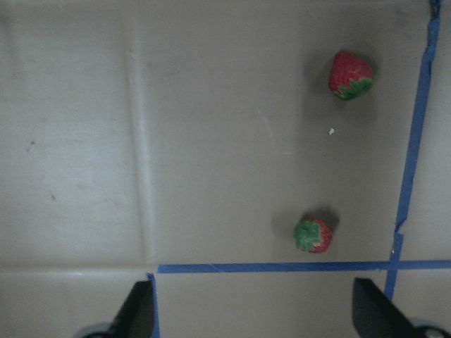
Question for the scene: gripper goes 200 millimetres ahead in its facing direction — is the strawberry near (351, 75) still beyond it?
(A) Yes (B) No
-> (B) No
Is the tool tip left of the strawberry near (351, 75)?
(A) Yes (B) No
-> (A) Yes
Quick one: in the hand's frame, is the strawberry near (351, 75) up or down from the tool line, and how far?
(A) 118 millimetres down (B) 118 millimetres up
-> (B) 118 millimetres up
